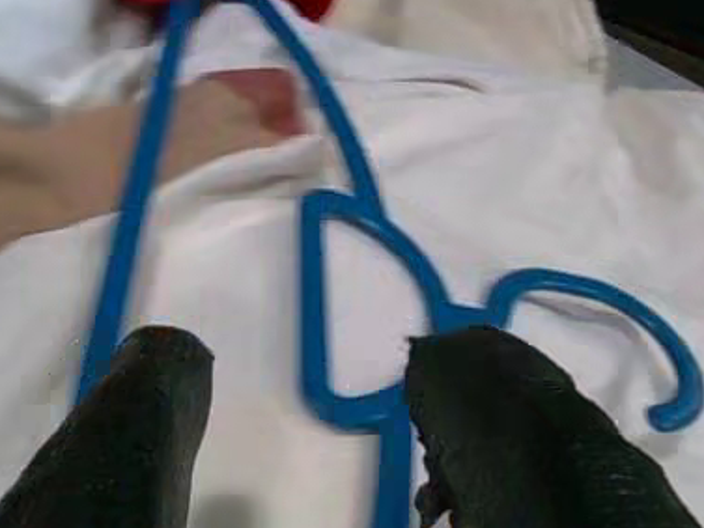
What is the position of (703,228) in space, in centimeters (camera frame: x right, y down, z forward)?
(14.1, -1.4, 32.6)

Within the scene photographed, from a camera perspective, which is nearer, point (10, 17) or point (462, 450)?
point (462, 450)

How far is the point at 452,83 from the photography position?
1.117ft

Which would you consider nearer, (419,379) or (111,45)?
(419,379)

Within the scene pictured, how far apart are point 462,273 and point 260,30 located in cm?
12.8

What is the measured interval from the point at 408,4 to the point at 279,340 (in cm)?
26.3

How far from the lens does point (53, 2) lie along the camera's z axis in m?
0.222

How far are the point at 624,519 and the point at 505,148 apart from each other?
0.829ft

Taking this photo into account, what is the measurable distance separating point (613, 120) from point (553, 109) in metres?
0.044

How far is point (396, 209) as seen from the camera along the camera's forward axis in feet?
0.795

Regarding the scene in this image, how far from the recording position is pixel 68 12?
0.746 feet

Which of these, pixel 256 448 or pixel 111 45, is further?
pixel 111 45

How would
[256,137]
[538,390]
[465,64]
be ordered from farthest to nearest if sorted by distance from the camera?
[465,64] > [256,137] > [538,390]

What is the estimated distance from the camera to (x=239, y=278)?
0.633 feet

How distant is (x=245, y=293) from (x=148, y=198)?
39mm

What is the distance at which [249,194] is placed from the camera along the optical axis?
8.72 inches

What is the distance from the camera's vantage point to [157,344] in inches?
3.77

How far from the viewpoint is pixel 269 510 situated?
5.82 inches

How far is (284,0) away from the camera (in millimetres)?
312

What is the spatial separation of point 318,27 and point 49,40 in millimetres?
125

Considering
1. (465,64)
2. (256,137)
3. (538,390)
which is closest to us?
(538,390)

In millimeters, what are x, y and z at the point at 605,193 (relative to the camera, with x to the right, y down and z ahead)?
(103, -29, 325)

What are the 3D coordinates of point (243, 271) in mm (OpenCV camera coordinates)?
(-28, 2, 195)
